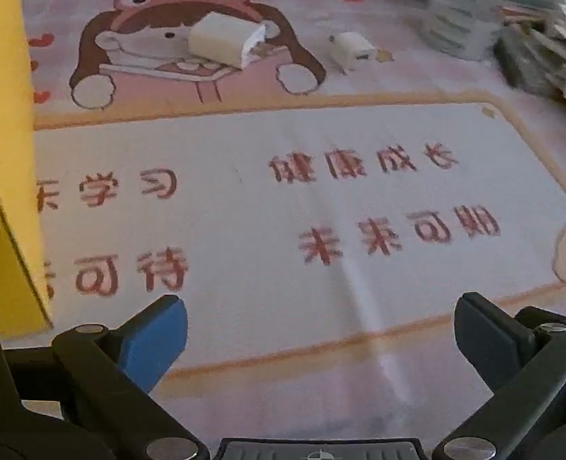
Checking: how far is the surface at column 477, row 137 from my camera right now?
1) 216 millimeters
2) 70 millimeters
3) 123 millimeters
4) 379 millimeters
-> 4) 379 millimeters
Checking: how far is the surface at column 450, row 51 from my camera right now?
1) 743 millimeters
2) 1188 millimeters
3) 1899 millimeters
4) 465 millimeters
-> 4) 465 millimeters
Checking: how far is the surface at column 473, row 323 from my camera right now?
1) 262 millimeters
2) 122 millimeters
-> 2) 122 millimeters
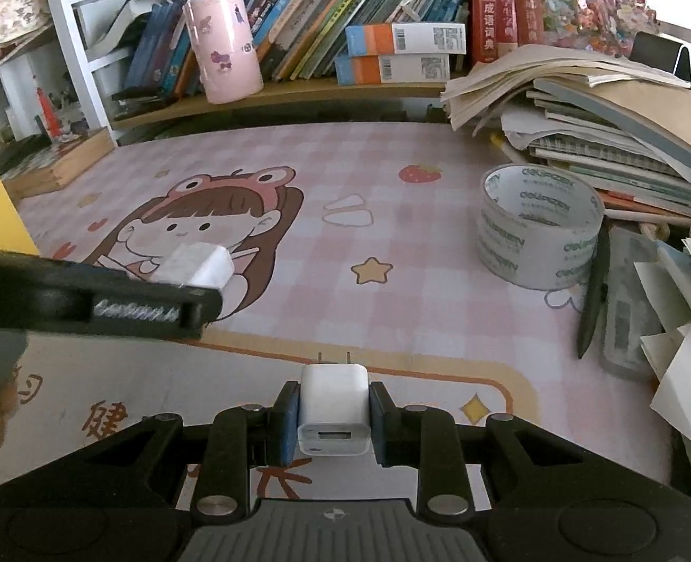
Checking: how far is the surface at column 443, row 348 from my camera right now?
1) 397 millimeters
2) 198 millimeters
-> 2) 198 millimeters
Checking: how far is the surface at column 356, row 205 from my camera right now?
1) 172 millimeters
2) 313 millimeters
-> 2) 313 millimeters
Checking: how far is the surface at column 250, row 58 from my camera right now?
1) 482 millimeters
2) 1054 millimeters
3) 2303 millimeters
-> 1) 482 millimeters
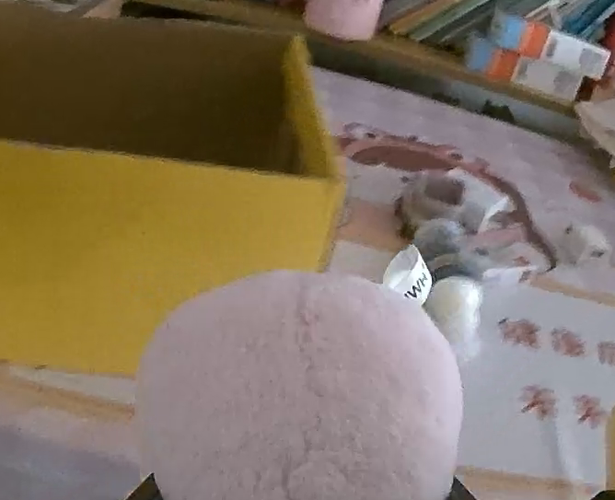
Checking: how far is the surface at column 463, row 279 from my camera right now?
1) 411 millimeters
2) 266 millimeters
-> 1) 411 millimeters
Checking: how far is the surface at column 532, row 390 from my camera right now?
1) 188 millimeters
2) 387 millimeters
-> 2) 387 millimeters
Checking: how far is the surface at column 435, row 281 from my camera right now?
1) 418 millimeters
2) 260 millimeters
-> 1) 418 millimeters
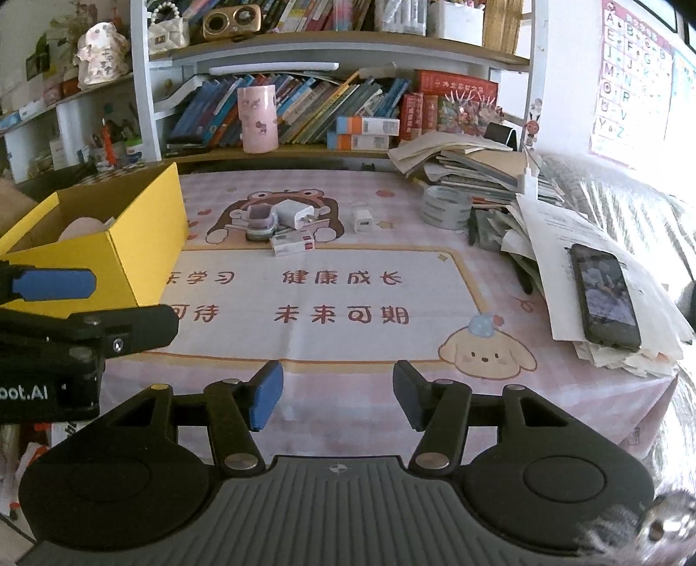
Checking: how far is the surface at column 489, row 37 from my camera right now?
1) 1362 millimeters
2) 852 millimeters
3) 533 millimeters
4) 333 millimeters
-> 3) 533 millimeters
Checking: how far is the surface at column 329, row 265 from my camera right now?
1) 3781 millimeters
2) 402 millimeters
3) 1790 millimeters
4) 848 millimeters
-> 2) 402 millimeters
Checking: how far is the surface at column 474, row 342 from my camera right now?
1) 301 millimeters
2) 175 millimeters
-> 1) 301 millimeters
